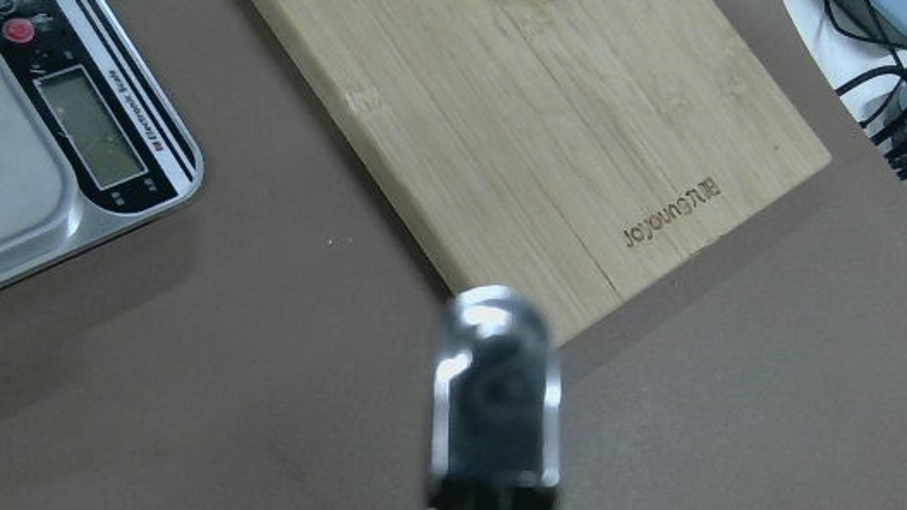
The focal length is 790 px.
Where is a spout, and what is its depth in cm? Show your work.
Location: (497, 371)
Edge pixels: (428, 486), (555, 492)
Size in pixels = √((555 - 428)² + (492 - 486)²) = 127 px
Physical size ≈ 1.9 cm
Depth = focal length × physical size / size in pixels = 790 × 1.9 / 127 = 11.8 cm
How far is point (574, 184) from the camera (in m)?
0.382
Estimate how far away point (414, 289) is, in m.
0.361
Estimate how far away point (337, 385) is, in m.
0.338
